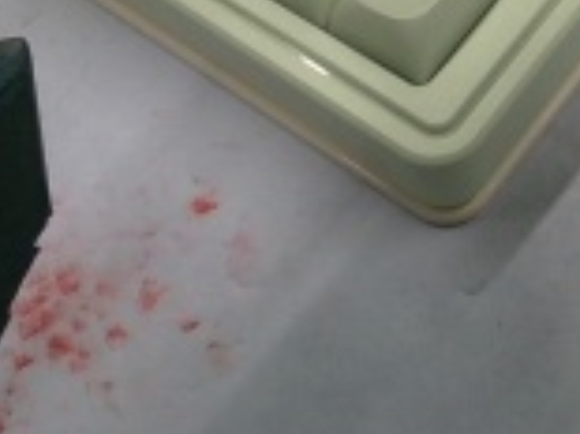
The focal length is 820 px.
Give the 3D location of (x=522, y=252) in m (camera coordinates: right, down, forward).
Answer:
(0.035, 0.005, 0.123)

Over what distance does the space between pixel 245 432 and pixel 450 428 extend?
0.030 m

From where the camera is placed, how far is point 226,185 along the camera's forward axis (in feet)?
0.465

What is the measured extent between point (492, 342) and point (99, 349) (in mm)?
63

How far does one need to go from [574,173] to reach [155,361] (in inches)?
2.86

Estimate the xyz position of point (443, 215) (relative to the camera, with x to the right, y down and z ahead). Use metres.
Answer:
(0.024, -0.001, 0.125)

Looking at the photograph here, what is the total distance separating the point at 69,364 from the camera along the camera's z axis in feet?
0.450

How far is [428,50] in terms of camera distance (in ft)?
0.368

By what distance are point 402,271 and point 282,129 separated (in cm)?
3.4

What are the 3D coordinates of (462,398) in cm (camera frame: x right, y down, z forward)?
(2.5, 2.6, 11.9)

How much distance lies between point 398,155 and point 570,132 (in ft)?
0.108

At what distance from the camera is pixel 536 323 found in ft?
0.391

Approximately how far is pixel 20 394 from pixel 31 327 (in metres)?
0.011

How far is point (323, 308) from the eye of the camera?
0.423 feet

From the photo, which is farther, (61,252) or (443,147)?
(61,252)

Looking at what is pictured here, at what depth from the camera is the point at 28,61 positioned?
9.8 cm

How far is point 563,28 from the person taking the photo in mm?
114

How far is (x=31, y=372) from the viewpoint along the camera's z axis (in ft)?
0.454

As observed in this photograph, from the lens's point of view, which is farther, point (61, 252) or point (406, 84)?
point (61, 252)

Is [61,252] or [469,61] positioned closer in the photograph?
[469,61]

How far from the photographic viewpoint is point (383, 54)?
0.378 ft
